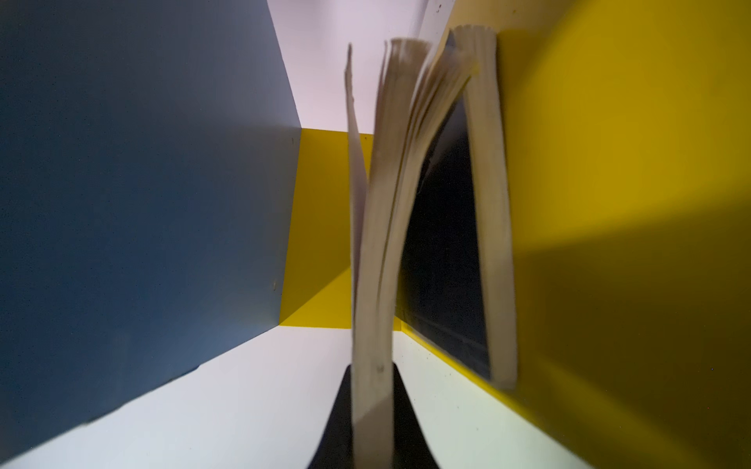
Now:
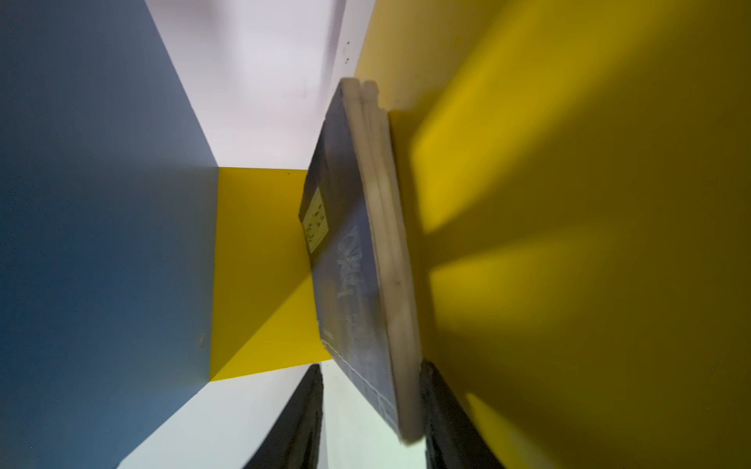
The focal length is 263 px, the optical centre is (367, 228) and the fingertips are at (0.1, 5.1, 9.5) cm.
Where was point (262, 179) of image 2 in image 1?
[339, 143]
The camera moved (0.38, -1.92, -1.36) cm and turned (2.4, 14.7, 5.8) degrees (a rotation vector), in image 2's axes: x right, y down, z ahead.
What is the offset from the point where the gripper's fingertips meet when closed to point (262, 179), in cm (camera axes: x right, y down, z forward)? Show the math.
In image 1: (339, 143)
Lens distortion: small, but non-square pixels can throw off triangulation
Estimated depth ≈ 29.9 cm
Right of the camera ≈ -12.0 cm
Down from the camera ≈ -5.2 cm
From the fingertips = (right, down, depth) - fingertips = (-12.0, -5.2, 29.9) - (0.1, 5.1, 9.5) = (-12.1, -10.3, 20.4) cm
If I closed now, would that point be between the fingertips? no
